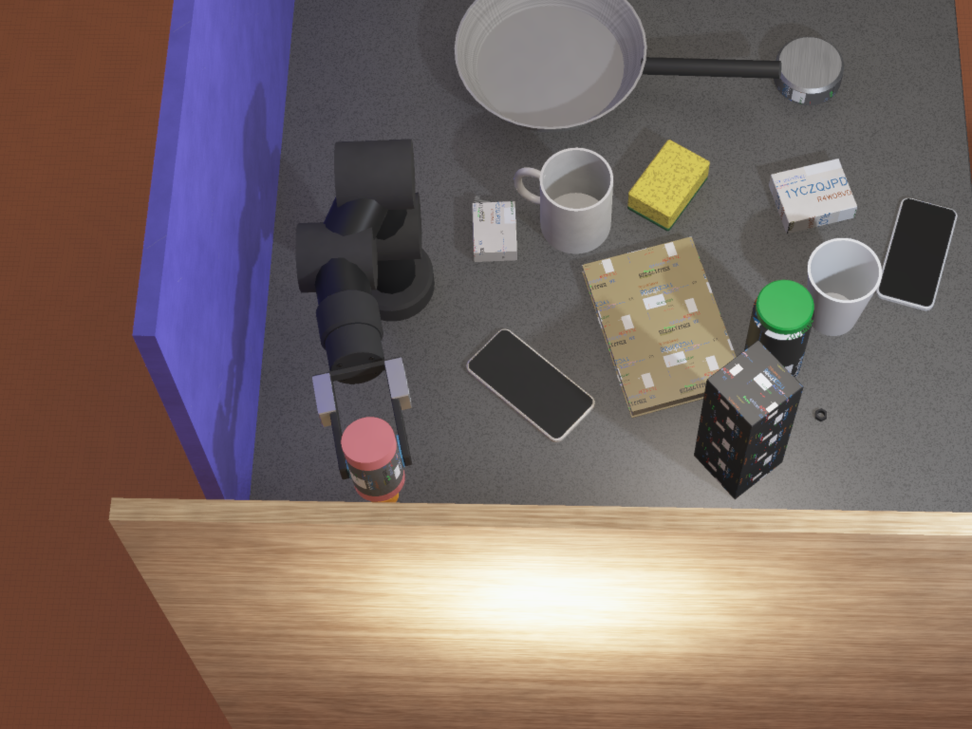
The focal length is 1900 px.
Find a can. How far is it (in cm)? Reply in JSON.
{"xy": [809, 70], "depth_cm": 236.0}
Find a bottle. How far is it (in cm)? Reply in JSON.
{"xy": [373, 459], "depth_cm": 185.1}
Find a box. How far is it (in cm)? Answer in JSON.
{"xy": [495, 232], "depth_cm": 228.9}
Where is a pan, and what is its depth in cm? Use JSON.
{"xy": [567, 60], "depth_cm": 241.6}
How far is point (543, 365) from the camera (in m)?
2.23
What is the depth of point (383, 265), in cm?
218.2
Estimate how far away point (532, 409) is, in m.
2.20
